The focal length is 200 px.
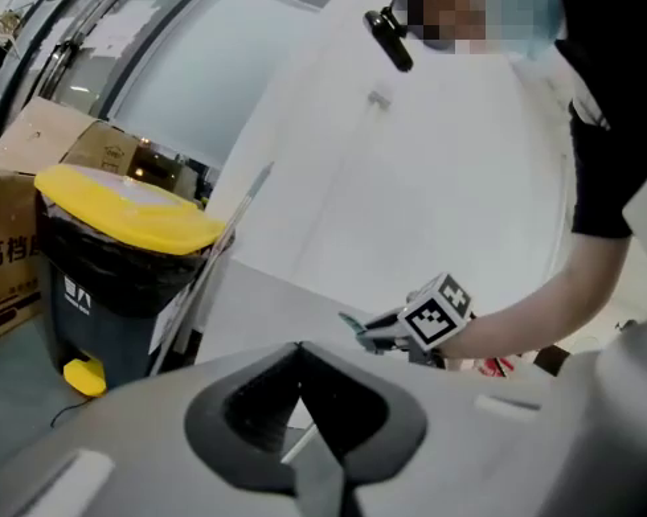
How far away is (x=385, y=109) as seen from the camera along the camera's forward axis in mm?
574

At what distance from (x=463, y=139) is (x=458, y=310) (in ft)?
2.76

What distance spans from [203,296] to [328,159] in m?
0.52

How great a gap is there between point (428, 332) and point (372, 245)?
46.2 centimetres

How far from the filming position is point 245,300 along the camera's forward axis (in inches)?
17.75

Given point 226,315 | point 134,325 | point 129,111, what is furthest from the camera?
point 129,111

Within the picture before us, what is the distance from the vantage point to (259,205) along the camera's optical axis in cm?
55.2

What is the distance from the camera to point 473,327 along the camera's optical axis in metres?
0.26

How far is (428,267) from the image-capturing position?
0.80 m

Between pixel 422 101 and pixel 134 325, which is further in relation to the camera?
pixel 422 101

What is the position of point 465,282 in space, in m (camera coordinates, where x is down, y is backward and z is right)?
(0.119, -0.901, 0.693)

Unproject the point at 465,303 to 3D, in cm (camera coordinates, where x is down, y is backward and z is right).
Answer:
(6.4, -25.9, 20.1)

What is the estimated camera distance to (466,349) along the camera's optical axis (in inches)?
10.38

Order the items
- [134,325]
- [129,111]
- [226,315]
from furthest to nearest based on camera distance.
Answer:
[129,111]
[226,315]
[134,325]

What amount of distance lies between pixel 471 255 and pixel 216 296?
1.06 m

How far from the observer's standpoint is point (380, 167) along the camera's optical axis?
2.048ft

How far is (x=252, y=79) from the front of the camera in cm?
68.4

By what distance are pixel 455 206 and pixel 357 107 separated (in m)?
0.56

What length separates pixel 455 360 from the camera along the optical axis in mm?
282

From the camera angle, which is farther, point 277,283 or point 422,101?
point 422,101

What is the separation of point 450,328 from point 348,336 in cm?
34.8

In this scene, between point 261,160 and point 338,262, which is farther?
point 338,262

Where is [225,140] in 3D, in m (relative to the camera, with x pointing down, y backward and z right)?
(-0.524, -0.733, -0.419)
